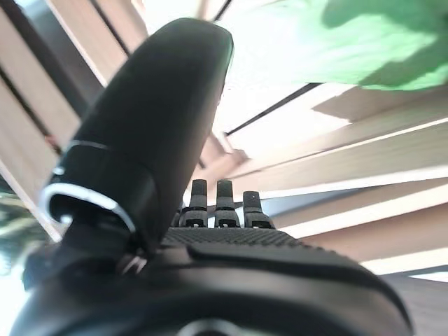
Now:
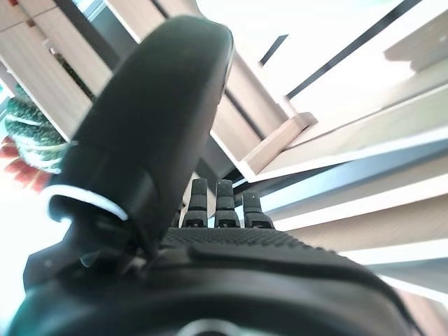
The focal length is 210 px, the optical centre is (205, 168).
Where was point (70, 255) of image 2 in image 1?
on the gripper
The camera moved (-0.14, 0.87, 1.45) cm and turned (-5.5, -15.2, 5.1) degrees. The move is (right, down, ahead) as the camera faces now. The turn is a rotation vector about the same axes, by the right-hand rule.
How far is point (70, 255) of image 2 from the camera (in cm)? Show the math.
Match in image 1: it moves with the camera, so can't triangulate
Estimated depth ≈ 5.5 cm
